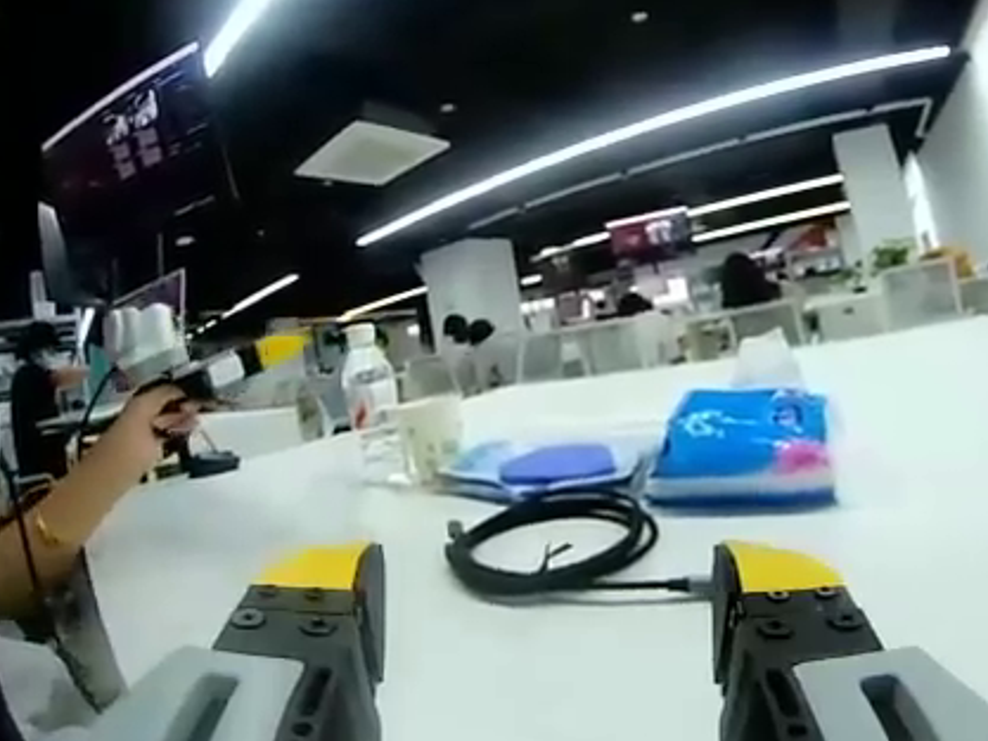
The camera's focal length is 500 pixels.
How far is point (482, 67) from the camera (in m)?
3.122
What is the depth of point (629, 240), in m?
3.584
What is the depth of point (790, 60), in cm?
326.0
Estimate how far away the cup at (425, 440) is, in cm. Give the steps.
Real span ≈ 8.8 cm
Opposite edges: (425, 398), (425, 481)
Apparent span = 481 − 398 = 83 px
Distance = focal length × real span ÷ apparent span = 500 × 8.8 ÷ 83 = 53.0 cm
